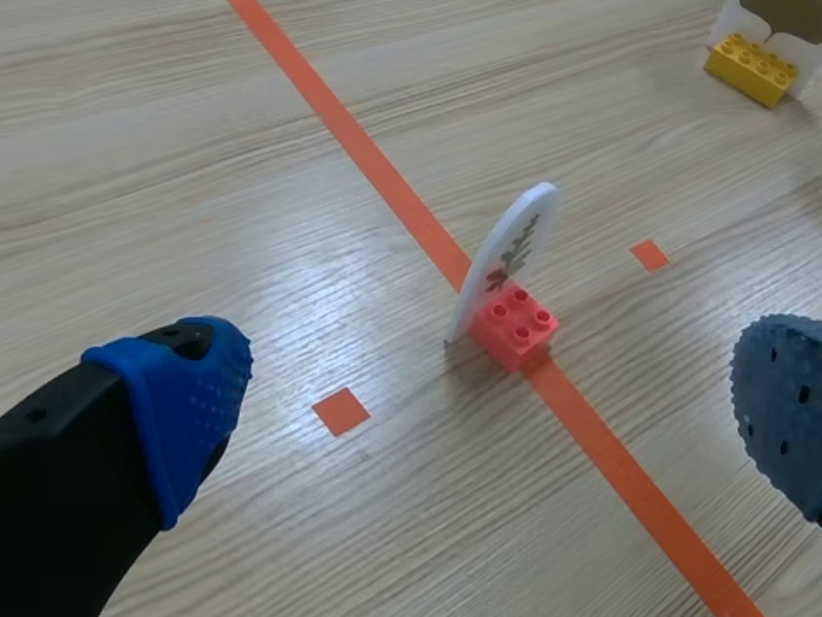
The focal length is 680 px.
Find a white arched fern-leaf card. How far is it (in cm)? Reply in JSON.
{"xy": [509, 255], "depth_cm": 31.5}
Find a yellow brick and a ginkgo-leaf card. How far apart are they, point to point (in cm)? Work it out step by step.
Yellow brick: pixel (750, 66), depth ≈ 52.8 cm
Ginkgo-leaf card: pixel (783, 0), depth ≈ 51.3 cm
Difference in the image plane ≈ 4.9 cm
Depth difference = 52.8 - 51.3 = 1.5 cm
Straight-line distance = sqrt(difference in the image plane^2 + depth difference^2) = sqrt(4.9^2 + 1.5^2) = 5.1 cm
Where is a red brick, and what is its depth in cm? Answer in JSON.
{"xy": [514, 324], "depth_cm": 34.3}
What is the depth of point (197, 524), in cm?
28.0
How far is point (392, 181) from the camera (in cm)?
41.1
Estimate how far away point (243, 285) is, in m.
0.350
